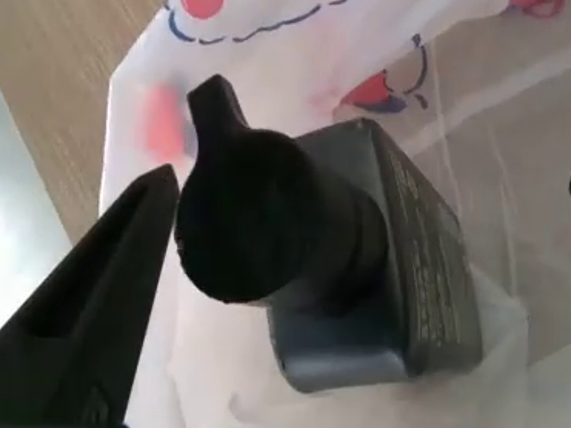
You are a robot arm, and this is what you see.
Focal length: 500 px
Say which is more distant from the camera: the point at [363, 193] or the point at [559, 33].

point at [559, 33]

Who is nearer to the camera, the point at [428, 341] or the point at [257, 105]?

point at [428, 341]

Quick one: depth of the point at [357, 63], in centimetres? Number only.

16.7

Who's closer to the camera, the point at [205, 22] or the point at [376, 307]?

point at [376, 307]

Estimate how far the point at [428, 341] lies from the point at [559, 33] in the physical scene. In centimetres, please. Number only.

15.0

In three-dimensional space, how far apart are the point at [376, 307] and the point at [357, 63], in centimetres? Number only.

9.4

